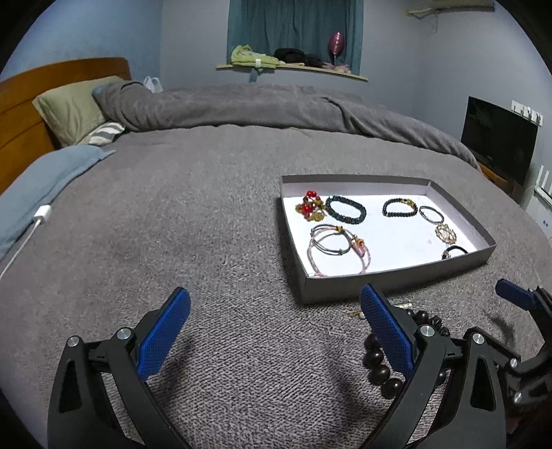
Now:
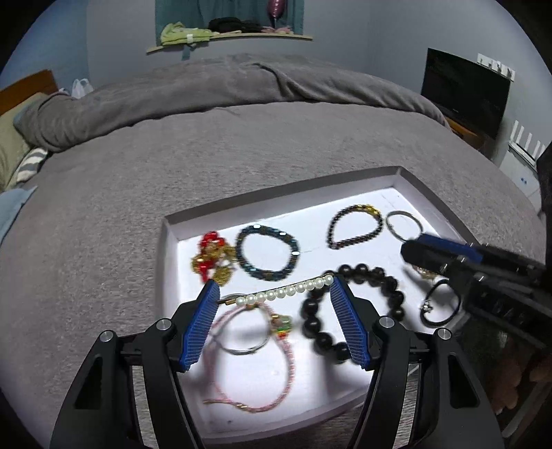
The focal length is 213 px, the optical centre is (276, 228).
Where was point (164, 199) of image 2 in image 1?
[267, 174]
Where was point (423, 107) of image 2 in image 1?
[458, 150]
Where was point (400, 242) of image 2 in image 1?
[428, 222]
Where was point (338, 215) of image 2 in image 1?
[389, 201]
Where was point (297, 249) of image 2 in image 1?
[365, 211]
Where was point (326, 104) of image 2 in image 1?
[379, 140]
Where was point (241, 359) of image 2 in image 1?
[333, 257]
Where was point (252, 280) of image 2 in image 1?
[337, 222]
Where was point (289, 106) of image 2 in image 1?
[351, 137]
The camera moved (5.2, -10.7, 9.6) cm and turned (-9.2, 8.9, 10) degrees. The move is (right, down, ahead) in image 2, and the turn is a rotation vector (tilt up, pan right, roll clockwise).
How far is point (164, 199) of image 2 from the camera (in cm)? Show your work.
In image 1: (267, 174)
Lens distortion: too large to triangulate
Depth ≈ 25.0 cm
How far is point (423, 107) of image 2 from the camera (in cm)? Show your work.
In image 1: (458, 150)
Lens distortion: too large to triangulate
Depth ≈ 60.4 cm
